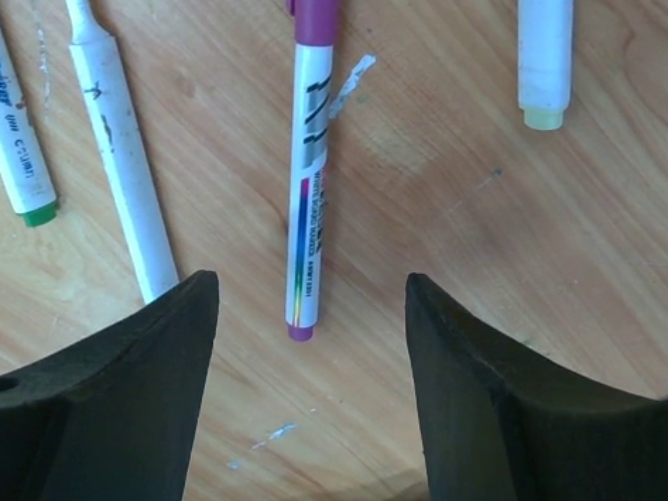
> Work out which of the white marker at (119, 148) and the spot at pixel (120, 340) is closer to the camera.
The spot at pixel (120, 340)
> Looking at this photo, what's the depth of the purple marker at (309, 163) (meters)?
Around 0.156 meters
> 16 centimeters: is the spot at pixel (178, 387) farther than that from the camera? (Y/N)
N
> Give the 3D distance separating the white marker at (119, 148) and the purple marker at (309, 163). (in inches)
Around 2.2 inches
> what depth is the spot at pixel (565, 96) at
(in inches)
Around 5.5 inches
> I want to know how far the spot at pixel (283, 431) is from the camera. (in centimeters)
Around 23.0 centimeters
